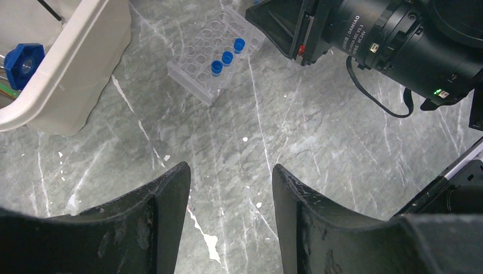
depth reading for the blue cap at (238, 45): 11.6 inches.
